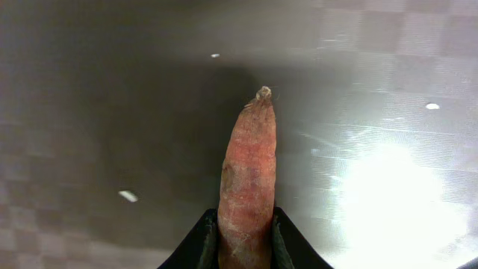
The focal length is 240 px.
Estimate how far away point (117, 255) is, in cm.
11.0
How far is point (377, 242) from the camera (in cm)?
9.5
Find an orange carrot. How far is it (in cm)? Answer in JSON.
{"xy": [248, 176], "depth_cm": 7.6}
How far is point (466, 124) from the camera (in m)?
0.081
